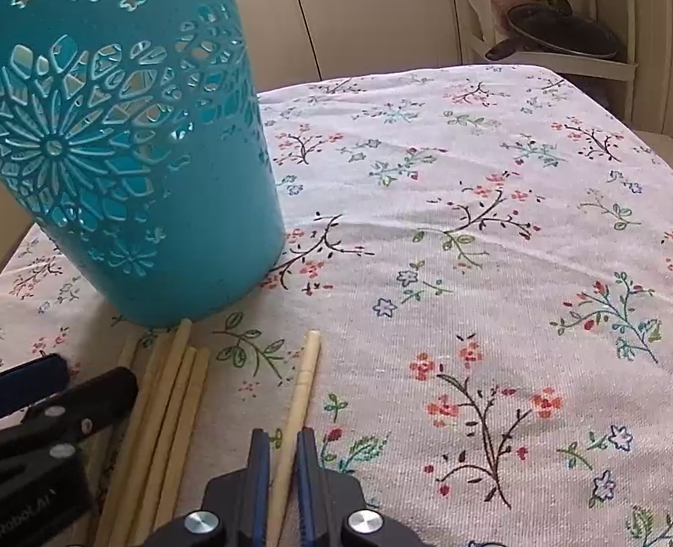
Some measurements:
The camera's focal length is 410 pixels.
Who is nearer to the camera, the bench @ <518, 269> or the single chopstick @ <299, 382>?
single chopstick

Which has the larger distance to the camera, the teal basket @ <125, 162> or point <339, 173>?
point <339, 173>

depth check: point <372, 125> vs point <231, 41>, which is farther
point <372, 125>

From where the camera sits, does point <23, 149> lie nearer than point <288, 145>?
Yep.

Where along the depth axis is point <407, 378>, counting from the camera? (in meters) Just the number.
0.136

i need the depth for point <568, 144>
(in meters) Just the number.
0.232

